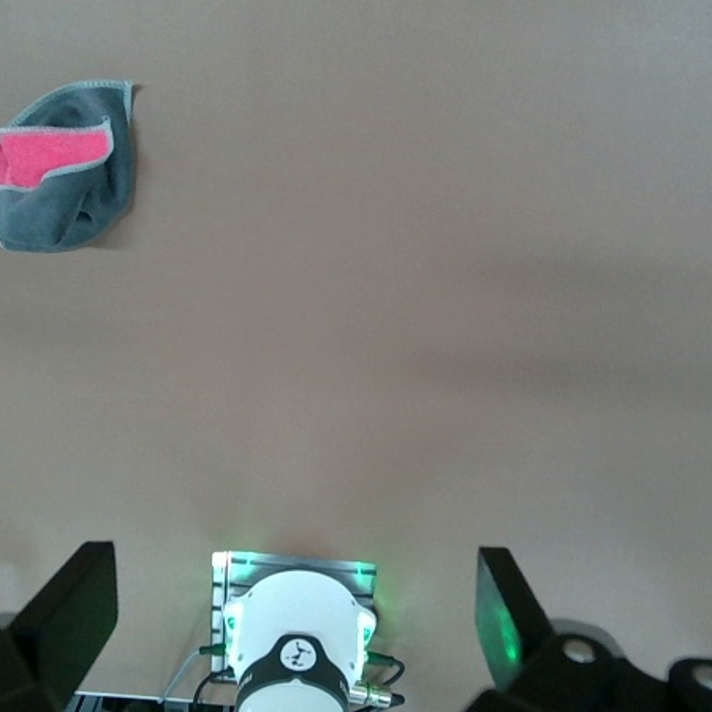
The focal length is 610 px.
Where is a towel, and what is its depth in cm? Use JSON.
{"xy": [48, 189], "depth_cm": 51.3}
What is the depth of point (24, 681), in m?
0.094
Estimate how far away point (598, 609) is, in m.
0.751
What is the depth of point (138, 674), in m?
0.801
